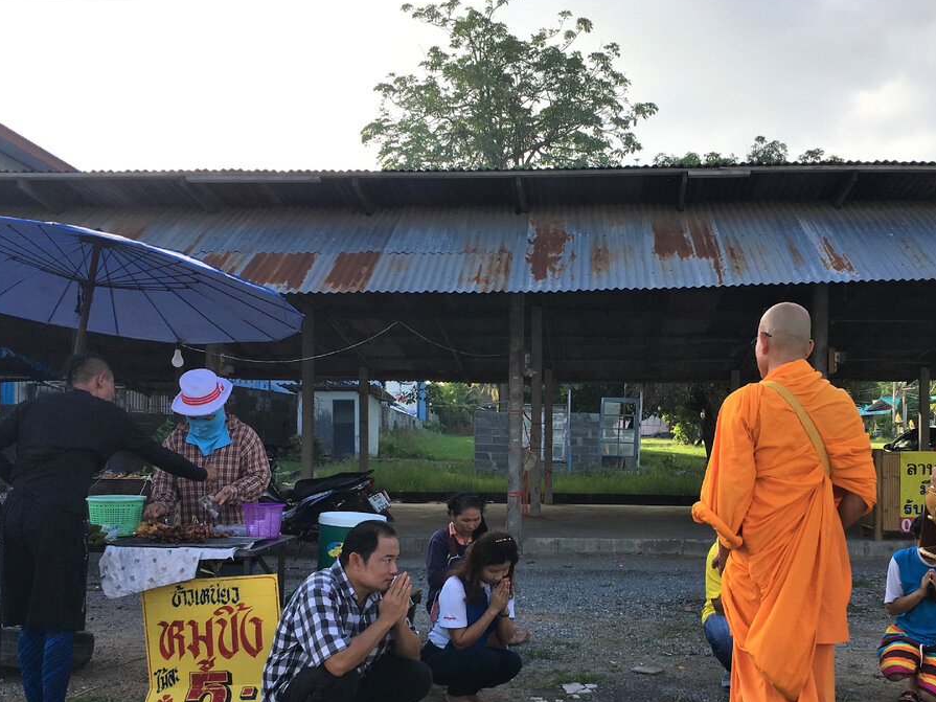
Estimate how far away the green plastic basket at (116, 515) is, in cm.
443.0
